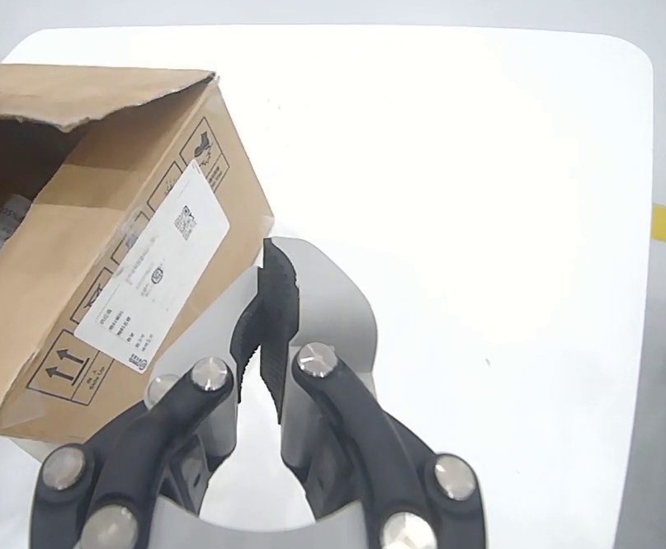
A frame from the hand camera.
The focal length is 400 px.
- range the point at <133, 493> to the white label near <151, 279>: 0.199 m.
- true distance the point at <430, 345> to the point at <142, 456>: 0.264 m.
- lens-to-point at <138, 484> distance: 0.060 m.
